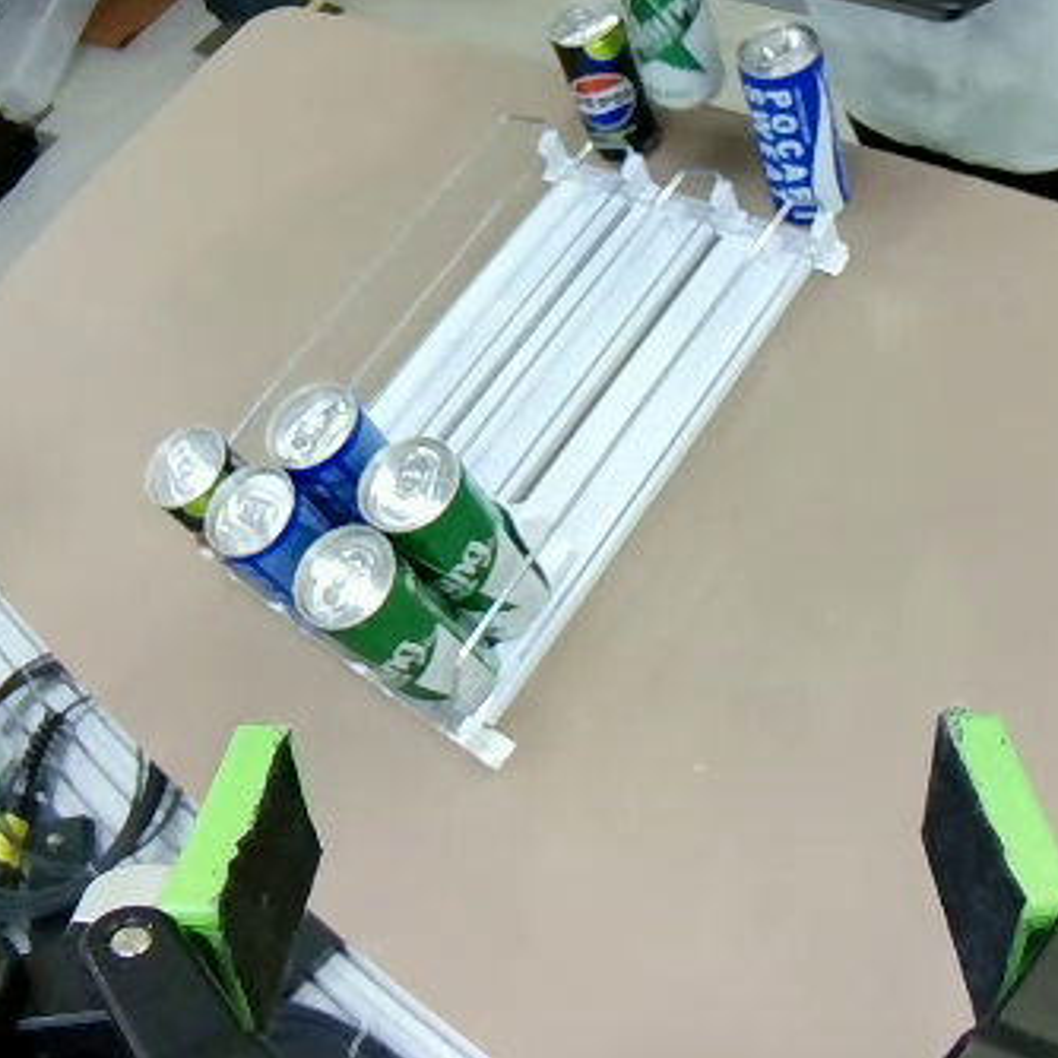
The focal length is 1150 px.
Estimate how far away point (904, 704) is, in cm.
54.7
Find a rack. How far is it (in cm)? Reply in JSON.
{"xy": [584, 305], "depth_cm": 74.2}
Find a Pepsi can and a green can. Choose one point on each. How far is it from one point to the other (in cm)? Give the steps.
Pepsi can: at (590, 36), depth ~ 73.1 cm
Green can: at (359, 590), depth ~ 49.8 cm
Offset in the image plane ~ 33.3 cm
Depth offset = 73.1 - 49.8 = 23.3 cm
Distance = sqrt(offset in the image plane**2 + depth offset**2) = sqrt(33.3**2 + 23.3**2) = 40.6 cm
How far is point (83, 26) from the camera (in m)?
2.978
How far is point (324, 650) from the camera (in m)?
0.654
